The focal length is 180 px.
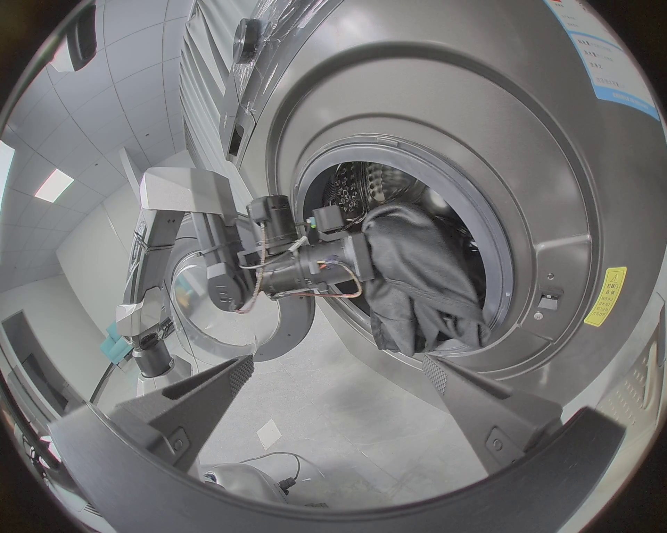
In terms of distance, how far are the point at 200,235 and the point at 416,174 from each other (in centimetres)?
25.0

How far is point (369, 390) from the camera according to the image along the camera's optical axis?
0.523 meters

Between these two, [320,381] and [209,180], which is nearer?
[209,180]

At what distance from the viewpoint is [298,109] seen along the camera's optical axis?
0.151m

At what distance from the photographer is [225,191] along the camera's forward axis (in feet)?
0.728

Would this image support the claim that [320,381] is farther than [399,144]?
Yes

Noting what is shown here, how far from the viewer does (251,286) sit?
0.739 feet

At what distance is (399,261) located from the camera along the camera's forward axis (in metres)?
0.167

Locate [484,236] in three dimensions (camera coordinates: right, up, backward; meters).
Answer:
(0.108, 0.022, -0.107)

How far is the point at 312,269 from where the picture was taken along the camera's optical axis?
0.209m

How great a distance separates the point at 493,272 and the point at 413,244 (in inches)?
2.89

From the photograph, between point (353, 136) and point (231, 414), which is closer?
point (353, 136)

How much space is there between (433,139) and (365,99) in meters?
0.060

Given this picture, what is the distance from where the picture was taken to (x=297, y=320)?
16.84 inches

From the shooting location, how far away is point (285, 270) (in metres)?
0.214

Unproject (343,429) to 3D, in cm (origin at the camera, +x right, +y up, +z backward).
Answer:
(2.9, -50.1, -43.5)

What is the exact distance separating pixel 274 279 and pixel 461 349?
26.1 cm
